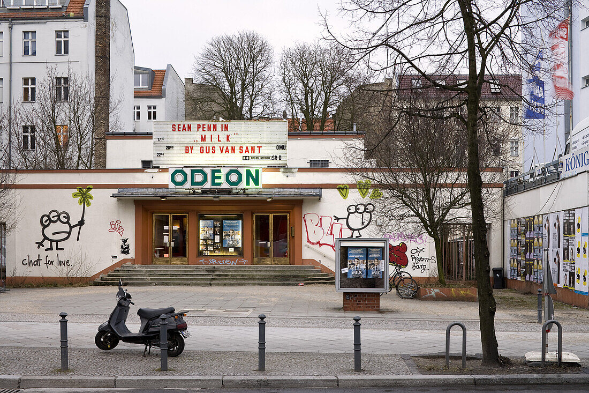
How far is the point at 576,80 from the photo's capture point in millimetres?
30797

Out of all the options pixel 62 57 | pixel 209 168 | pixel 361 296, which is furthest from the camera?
pixel 62 57

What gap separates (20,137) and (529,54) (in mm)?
36079

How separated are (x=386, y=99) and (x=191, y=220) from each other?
17.8 meters

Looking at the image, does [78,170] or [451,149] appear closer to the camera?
[451,149]

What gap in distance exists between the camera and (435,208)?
21.3 meters

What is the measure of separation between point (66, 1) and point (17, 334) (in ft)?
118

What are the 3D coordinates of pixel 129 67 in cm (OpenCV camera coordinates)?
(-1308, -1021, 4628)

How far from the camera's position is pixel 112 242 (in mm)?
26844

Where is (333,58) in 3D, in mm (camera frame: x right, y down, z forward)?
(730, -2554, 10812)

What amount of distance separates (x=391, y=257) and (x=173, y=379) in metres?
18.7

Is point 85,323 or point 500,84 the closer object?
point 500,84

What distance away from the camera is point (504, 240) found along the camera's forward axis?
26.9m

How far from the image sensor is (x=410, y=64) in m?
10.2

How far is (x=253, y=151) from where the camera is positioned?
2612cm

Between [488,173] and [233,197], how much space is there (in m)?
11.2

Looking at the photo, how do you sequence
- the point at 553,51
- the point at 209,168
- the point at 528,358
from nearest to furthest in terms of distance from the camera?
1. the point at 528,358
2. the point at 553,51
3. the point at 209,168

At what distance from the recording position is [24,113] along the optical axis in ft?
131

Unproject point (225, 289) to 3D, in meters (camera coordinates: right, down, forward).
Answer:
(-2.78, 3.72, 23.38)

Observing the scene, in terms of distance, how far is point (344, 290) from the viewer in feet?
53.8

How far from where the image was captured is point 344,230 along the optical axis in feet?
87.9

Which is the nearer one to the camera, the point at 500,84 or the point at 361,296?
the point at 500,84

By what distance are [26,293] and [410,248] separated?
16152 mm
